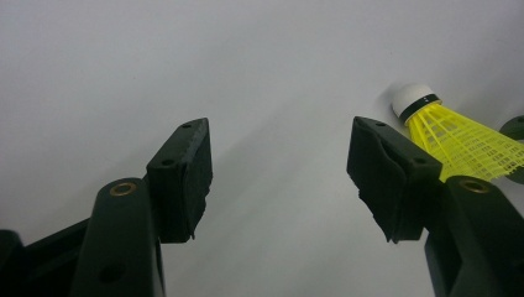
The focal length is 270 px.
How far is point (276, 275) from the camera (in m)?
0.163
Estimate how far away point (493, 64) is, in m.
0.229
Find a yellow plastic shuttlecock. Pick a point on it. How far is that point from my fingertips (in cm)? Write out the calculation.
Where the fingertips would meet: pixel (273, 137), depth ≈ 10.8 cm
Yellow plastic shuttlecock: pixel (475, 152), depth ≈ 15.0 cm
Ahead = object depth - fingertip depth = 15.0 - 10.8 = 4.2 cm
Right of the fingertips ≈ 11.5 cm
Down from the fingertips ≈ 0.7 cm
Straight-line distance = sqrt(ahead^2 + right^2 + down^2) = sqrt(4.2^2 + 11.5^2 + 0.7^2) = 12.3 cm
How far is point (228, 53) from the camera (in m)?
0.190
